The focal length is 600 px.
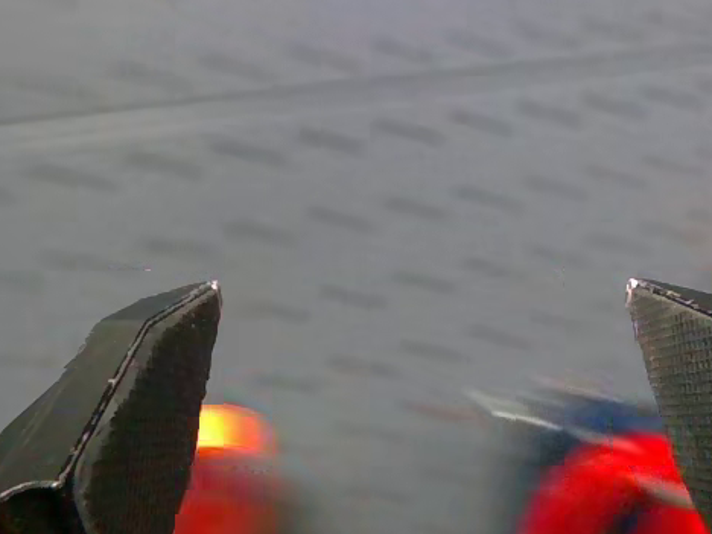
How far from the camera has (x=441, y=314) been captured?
0.229 meters

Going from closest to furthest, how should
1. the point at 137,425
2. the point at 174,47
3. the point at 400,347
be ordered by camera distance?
the point at 137,425 < the point at 174,47 < the point at 400,347

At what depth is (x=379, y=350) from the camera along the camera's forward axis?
226 mm

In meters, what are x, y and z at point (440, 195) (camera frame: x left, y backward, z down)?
(-0.031, -0.219, -0.026)

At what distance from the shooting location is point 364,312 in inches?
8.74

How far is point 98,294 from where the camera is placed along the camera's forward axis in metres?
0.201

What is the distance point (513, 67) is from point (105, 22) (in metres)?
0.140

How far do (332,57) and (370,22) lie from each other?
18 millimetres

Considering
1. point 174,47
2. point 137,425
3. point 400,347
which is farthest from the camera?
point 400,347

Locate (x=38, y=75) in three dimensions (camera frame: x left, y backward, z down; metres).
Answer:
(0.099, -0.186, -0.060)

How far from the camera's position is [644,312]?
0.327ft

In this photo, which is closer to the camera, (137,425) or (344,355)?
(137,425)

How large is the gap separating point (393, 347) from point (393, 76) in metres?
0.099

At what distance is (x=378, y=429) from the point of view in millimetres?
233

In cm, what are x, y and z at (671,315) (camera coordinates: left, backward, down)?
(-4.9, -9.1, 0.8)

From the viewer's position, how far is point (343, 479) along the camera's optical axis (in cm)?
23.4

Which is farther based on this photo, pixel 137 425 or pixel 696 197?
pixel 696 197

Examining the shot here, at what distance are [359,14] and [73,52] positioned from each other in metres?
0.093

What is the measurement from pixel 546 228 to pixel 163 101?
14.8cm

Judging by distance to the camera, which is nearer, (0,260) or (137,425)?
(137,425)

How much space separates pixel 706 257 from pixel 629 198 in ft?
0.160

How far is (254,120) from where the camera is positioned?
0.657ft

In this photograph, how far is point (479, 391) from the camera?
0.239m
